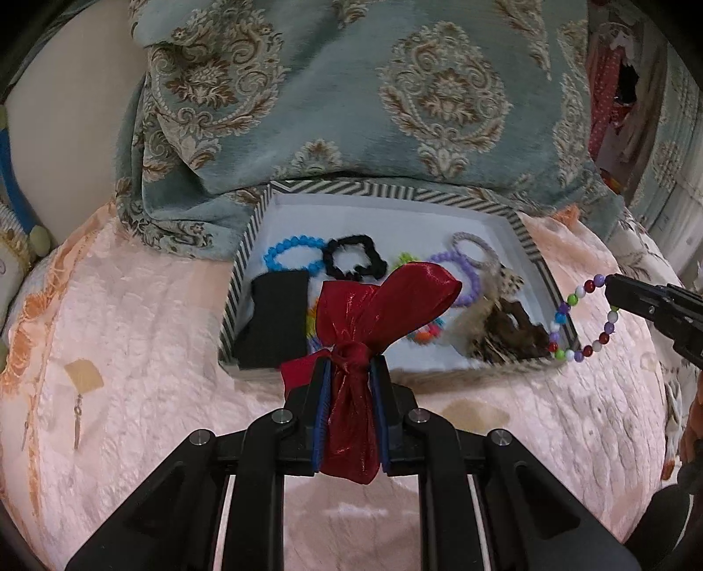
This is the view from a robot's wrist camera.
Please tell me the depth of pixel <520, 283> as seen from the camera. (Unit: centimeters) Close to 25.8cm.
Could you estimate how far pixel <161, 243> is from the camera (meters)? About 0.271m from the camera.
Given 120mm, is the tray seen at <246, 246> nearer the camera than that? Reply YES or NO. NO
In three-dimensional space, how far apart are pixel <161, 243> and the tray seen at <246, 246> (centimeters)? 14.1cm or so.
